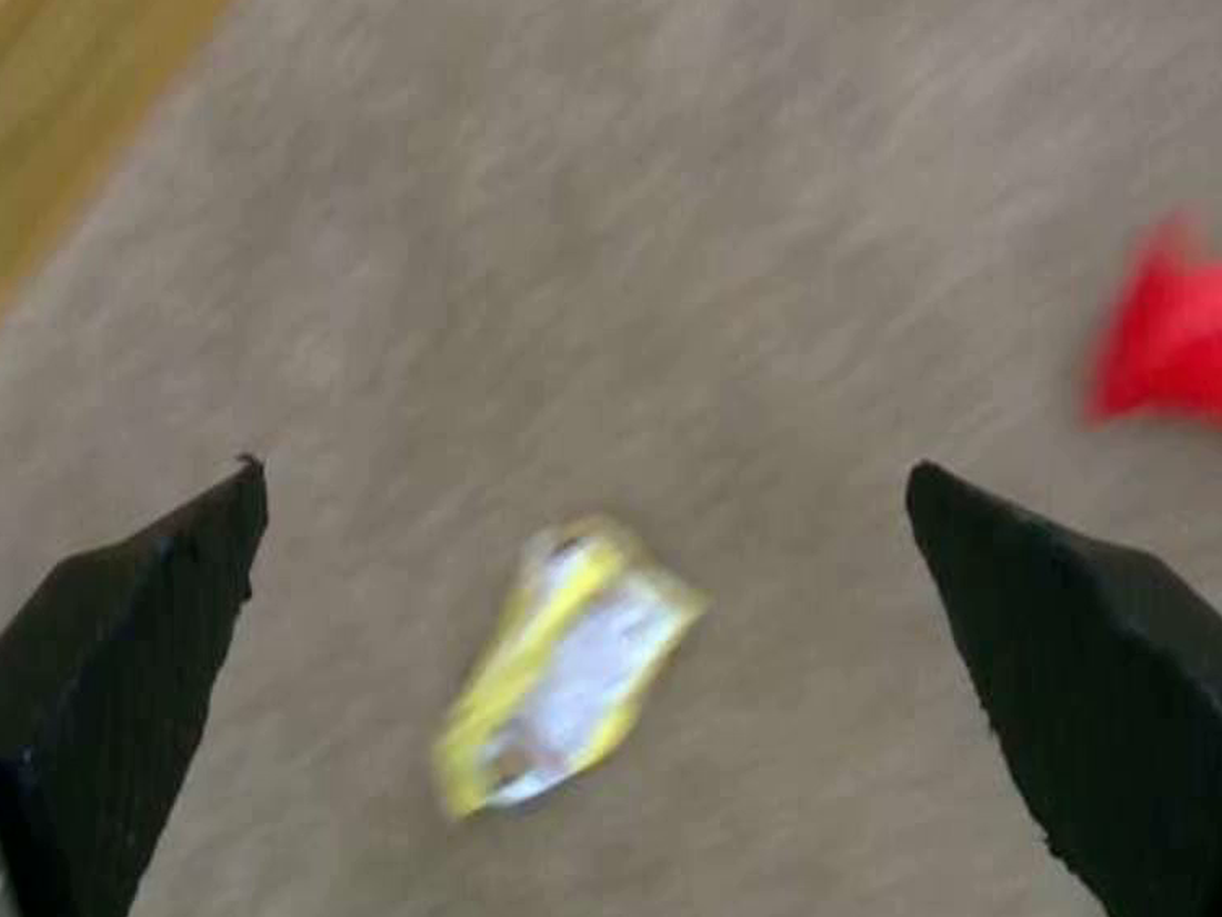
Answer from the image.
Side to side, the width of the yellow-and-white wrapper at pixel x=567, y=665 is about 0.06 metres.
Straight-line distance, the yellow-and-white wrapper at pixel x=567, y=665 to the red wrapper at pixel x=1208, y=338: 0.24 metres.
